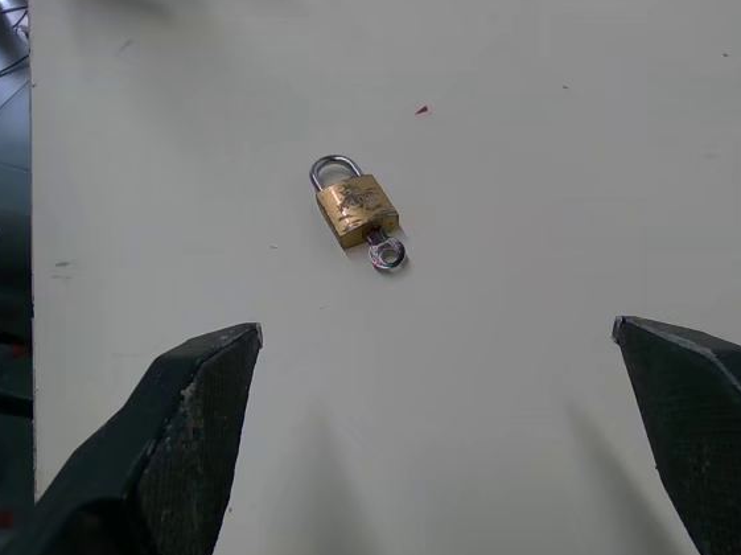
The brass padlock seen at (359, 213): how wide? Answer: ~1.0 inches
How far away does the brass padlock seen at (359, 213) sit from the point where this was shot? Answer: ~7.3 inches
